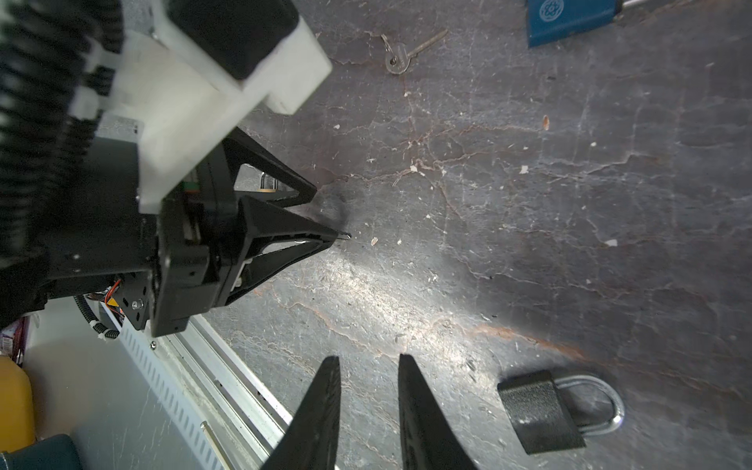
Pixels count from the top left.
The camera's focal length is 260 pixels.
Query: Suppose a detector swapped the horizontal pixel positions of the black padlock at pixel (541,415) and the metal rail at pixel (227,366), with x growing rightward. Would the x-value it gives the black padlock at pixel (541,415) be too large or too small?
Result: Too small
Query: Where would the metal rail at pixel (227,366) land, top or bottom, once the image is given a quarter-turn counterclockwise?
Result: Bottom
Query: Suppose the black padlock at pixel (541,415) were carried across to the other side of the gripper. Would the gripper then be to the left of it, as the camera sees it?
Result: No
